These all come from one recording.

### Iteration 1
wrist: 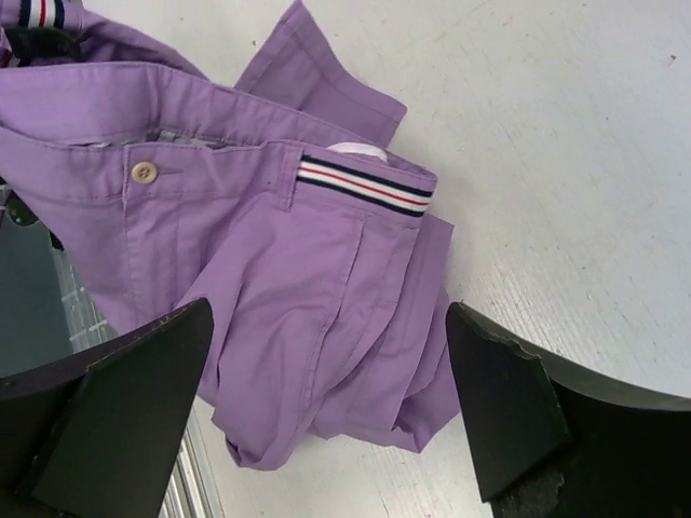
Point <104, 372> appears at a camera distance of 84 mm.
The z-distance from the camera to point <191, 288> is 302 mm.

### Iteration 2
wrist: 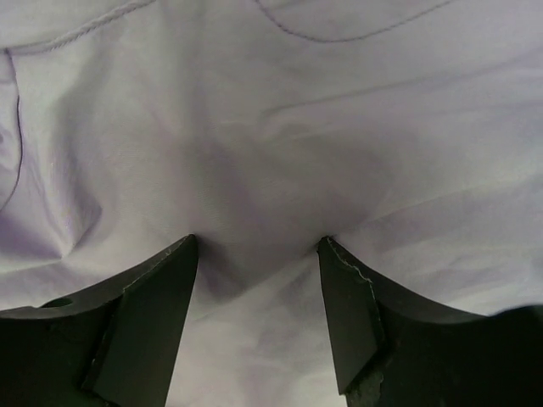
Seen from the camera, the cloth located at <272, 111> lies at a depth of 119 mm.
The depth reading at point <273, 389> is 192 mm.
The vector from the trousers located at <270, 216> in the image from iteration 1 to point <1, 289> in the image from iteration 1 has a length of 470 mm.
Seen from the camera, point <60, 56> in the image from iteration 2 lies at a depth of 115 mm.
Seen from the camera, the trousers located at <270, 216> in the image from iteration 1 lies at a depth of 314 mm.
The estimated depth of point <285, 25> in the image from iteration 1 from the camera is 311 mm.
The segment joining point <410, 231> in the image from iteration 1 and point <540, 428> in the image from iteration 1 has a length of 230 mm.
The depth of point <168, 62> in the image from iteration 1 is 269 mm.
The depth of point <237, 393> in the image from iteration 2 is 200 mm.
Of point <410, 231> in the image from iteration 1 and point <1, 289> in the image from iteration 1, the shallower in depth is point <410, 231> in the image from iteration 1.
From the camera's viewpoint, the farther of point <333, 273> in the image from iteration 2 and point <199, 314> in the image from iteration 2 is point <199, 314> in the image from iteration 2.
